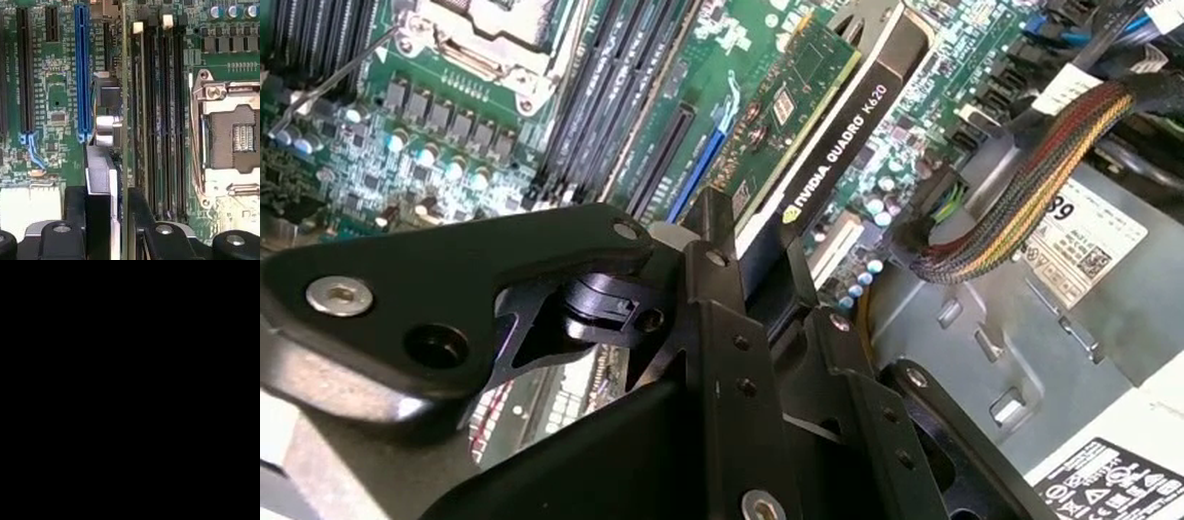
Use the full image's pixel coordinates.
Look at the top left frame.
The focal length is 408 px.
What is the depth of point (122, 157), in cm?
16.9
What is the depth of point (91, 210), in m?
0.146
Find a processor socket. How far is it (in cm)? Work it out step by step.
Pixel: (239, 134)
Edge pixels: (242, 81), (245, 194)
Span in the image = √((245 − 242)² + (194 − 81)²) = 113 px
Real span ≈ 8.2 cm
Depth = focal length × real span / span in the image = 408 × 8.2 / 113 = 29.6 cm
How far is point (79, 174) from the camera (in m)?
0.297
